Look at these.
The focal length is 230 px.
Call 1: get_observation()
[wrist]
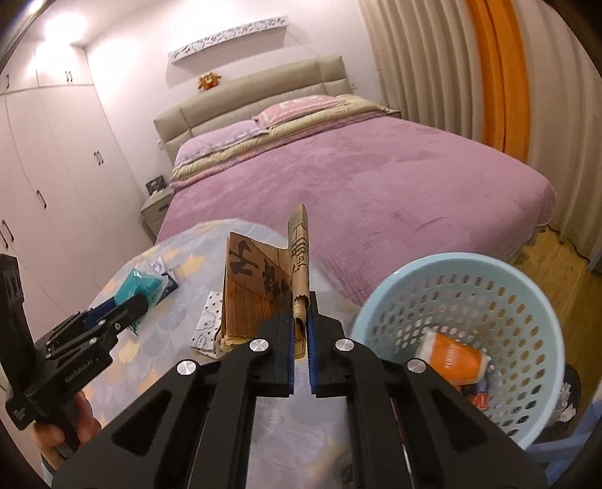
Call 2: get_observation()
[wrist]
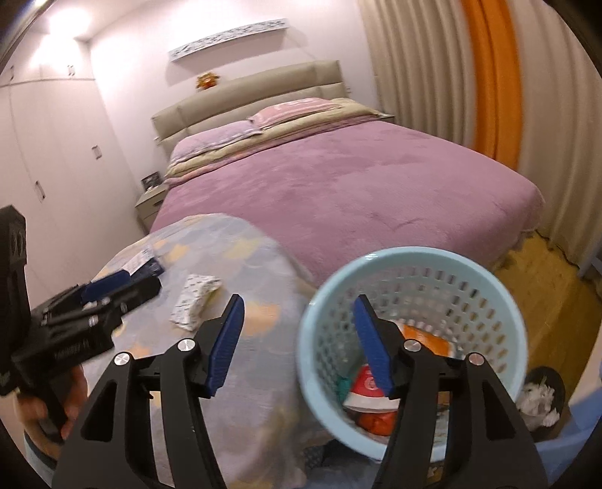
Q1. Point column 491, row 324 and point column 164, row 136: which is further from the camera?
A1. Point column 164, row 136 is further.

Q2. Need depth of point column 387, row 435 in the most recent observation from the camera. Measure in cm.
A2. It's 24.7cm away.

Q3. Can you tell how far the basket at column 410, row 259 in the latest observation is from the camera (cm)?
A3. Around 29.6cm.

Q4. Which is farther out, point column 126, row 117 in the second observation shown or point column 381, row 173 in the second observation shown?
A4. Point column 126, row 117 in the second observation shown, by depth.

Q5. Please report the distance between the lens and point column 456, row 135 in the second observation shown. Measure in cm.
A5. Looks like 141.6cm.

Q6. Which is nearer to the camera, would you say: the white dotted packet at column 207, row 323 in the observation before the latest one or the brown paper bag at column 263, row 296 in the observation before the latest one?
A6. The brown paper bag is closer.

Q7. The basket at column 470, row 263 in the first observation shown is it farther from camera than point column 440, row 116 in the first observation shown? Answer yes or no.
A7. No

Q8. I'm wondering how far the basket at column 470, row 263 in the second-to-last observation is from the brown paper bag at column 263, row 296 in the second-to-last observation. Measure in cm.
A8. It comes to 26.6cm.

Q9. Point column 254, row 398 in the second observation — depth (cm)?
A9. 18.5cm or so.

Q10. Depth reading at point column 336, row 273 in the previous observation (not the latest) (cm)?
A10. Somewhere near 52.5cm.

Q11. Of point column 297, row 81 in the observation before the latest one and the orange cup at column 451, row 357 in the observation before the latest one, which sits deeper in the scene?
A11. Point column 297, row 81 in the observation before the latest one is the more distant one.

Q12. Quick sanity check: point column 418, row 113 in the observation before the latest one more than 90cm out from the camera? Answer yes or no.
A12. Yes

